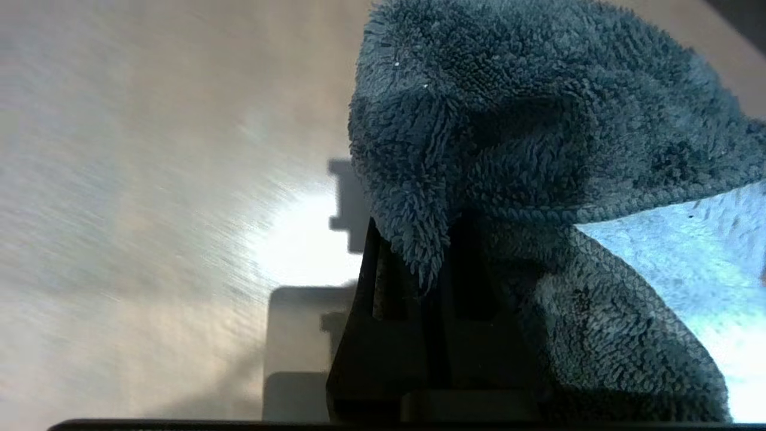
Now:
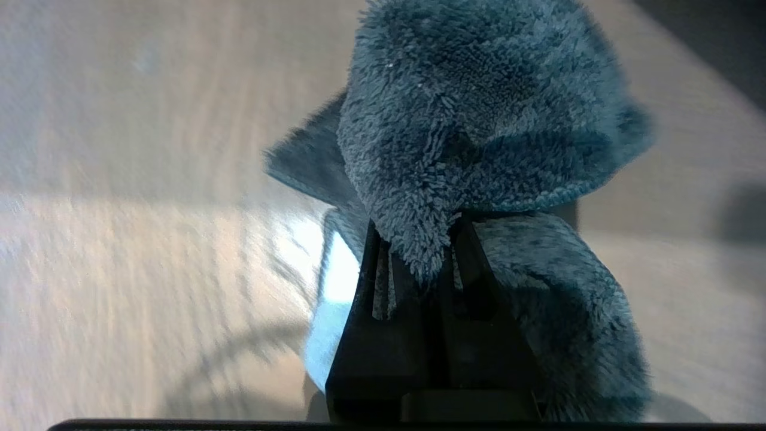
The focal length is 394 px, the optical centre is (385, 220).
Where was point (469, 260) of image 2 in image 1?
on the gripper
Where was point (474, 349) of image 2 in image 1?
on the gripper
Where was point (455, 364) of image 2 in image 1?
on the gripper
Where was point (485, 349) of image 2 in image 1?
on the gripper
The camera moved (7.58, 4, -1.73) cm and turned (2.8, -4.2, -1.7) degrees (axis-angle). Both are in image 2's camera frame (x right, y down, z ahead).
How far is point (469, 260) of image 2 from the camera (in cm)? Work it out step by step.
In image 1: it moves with the camera, so can't triangulate
Estimated depth ≈ 10.3 cm
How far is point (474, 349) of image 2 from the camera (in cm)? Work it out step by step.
In image 1: it moves with the camera, so can't triangulate
Estimated depth ≈ 7.6 cm
